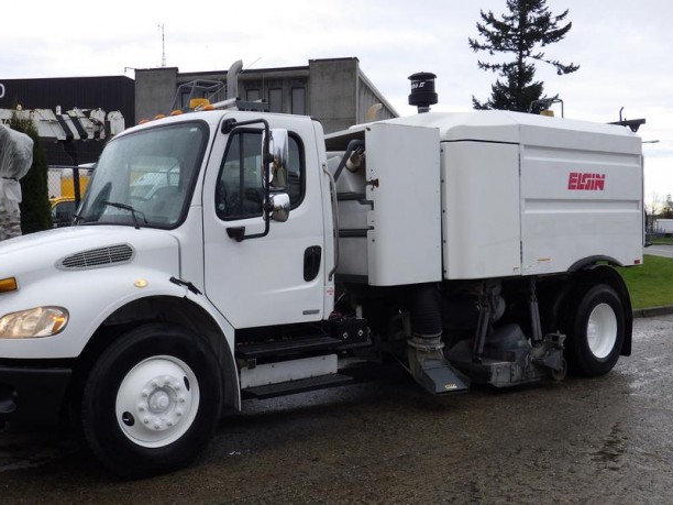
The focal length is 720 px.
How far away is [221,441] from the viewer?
566 cm

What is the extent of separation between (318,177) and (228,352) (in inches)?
63.1

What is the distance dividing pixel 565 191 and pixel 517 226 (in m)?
0.85

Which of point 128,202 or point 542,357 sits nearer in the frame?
point 128,202

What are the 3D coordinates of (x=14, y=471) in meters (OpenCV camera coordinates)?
(-2.24, 1.53, 4.92)

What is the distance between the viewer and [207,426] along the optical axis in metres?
4.96

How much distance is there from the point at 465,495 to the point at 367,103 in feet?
95.6

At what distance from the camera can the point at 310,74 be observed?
34917mm

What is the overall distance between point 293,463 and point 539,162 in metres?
3.92

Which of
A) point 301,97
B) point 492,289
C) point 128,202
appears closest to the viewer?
point 128,202

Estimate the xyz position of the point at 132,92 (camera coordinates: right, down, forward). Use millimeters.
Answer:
(-11478, -8975, 40079)

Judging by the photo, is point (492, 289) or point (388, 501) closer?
point (388, 501)

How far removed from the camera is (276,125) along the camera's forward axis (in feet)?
18.6

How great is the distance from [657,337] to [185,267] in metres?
8.73

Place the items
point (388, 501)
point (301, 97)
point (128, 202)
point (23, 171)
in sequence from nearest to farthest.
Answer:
point (388, 501), point (128, 202), point (23, 171), point (301, 97)

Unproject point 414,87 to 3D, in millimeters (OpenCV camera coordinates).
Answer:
(870, -1858, 8177)

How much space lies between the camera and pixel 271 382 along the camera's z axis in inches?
220

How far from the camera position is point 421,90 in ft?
26.6

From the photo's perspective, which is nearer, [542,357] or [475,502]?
[475,502]

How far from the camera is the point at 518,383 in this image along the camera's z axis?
23.9 feet

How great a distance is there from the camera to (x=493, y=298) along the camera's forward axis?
7.21 m

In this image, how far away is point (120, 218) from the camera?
5314 mm

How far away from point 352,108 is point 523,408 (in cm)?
2858
